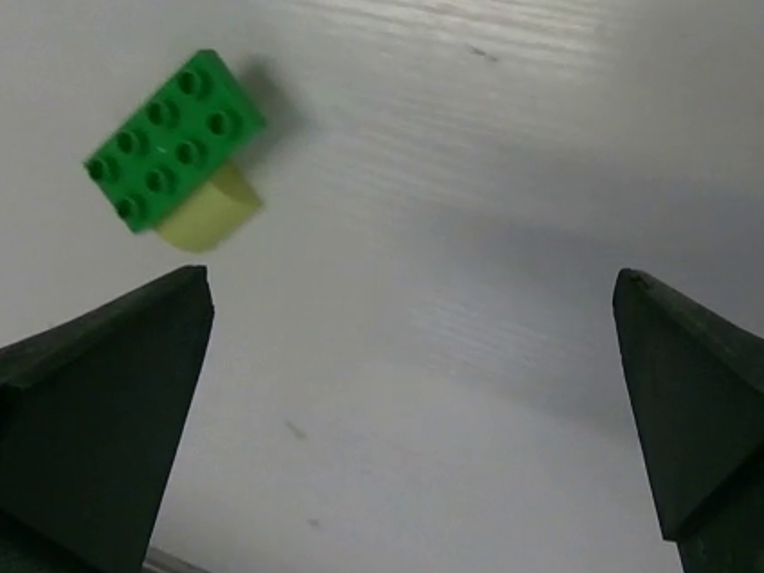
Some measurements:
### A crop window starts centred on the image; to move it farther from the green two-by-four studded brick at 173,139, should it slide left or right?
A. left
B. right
B

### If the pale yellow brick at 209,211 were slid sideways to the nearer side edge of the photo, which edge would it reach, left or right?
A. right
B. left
B

